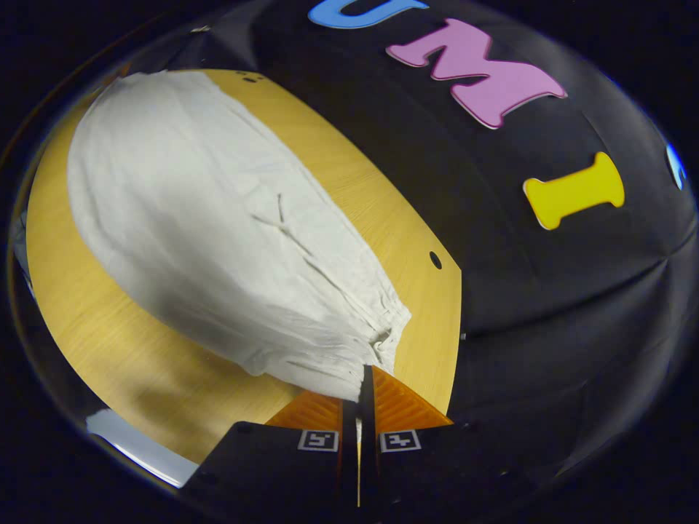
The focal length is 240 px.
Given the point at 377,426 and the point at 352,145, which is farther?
the point at 352,145

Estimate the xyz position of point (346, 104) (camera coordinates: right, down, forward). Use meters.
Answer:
(-0.011, -0.470, 0.482)

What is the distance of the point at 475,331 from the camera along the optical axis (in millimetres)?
757

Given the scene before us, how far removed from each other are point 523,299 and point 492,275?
0.15 meters

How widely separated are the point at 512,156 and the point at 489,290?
467mm

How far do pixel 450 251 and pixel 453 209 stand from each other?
155 millimetres

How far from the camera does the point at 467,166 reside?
45.9 cm

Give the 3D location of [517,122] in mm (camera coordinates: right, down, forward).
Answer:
(359, -349, 316)

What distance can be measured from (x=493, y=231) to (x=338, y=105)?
0.56 m

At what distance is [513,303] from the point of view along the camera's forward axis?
61.5 cm

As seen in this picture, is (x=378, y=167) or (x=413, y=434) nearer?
(x=413, y=434)

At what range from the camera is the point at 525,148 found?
0.35 meters

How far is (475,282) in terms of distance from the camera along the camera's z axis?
0.67m

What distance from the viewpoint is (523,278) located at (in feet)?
1.83

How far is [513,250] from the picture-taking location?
1.745 ft

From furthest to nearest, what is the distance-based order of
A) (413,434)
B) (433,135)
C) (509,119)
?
(433,135)
(509,119)
(413,434)

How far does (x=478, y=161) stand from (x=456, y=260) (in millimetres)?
343

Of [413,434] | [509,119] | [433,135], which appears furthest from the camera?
[433,135]

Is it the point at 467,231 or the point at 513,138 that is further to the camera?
the point at 467,231

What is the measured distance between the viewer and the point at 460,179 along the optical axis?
1.608ft

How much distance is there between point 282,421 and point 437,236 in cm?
66.4

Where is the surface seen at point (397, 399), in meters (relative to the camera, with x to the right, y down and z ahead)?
(0.022, 0.073, 0.090)

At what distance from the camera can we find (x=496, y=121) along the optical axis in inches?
13.47
